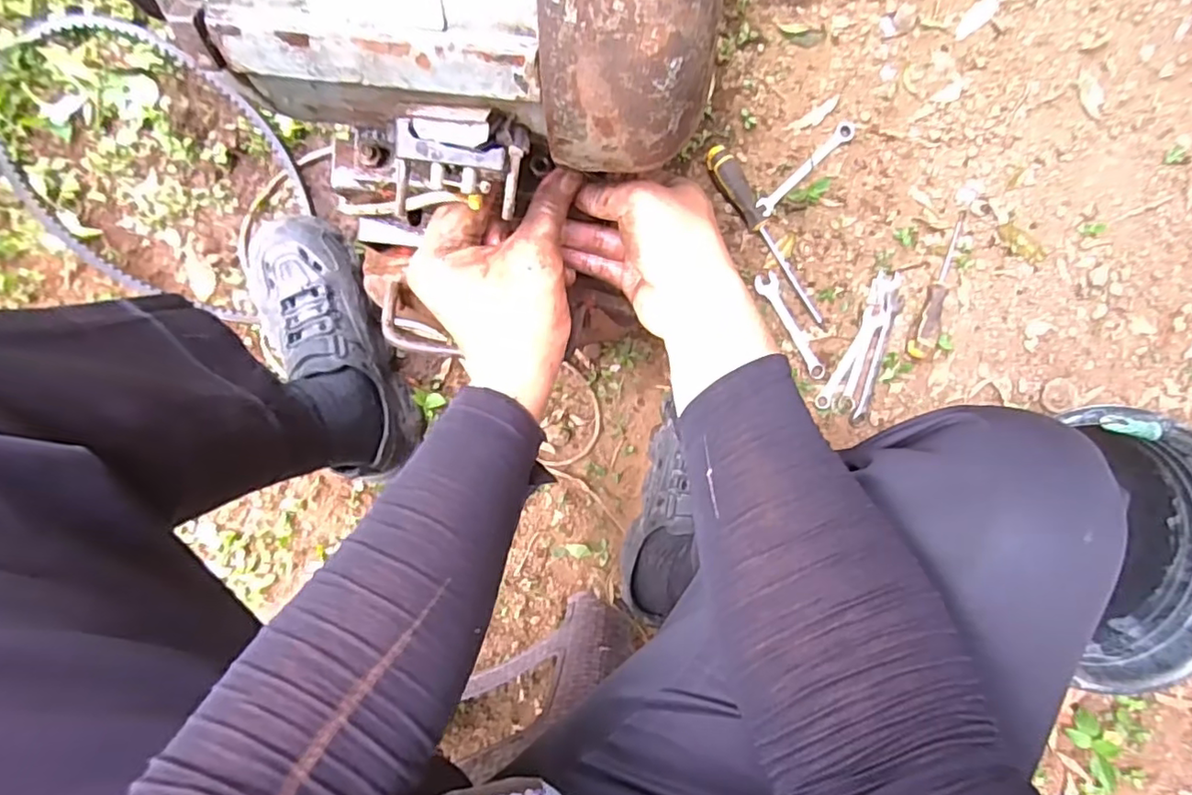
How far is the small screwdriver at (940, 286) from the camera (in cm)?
75.3
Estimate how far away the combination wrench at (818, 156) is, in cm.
73.9
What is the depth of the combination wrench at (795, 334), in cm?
75.6
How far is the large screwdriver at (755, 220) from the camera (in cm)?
73.4
